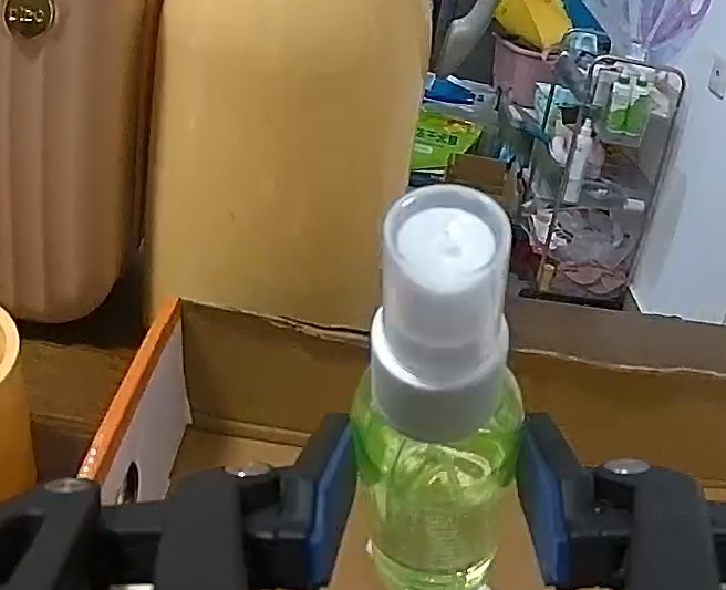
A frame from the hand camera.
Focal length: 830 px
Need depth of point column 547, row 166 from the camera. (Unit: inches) 86.0 in.
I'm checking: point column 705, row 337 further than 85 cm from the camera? No.
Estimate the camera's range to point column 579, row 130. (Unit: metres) 1.975 m.
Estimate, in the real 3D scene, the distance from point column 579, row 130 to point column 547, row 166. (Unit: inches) 8.7 in.
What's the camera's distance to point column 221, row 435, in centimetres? 38.7 cm.
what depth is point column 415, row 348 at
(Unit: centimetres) 11.5 cm.
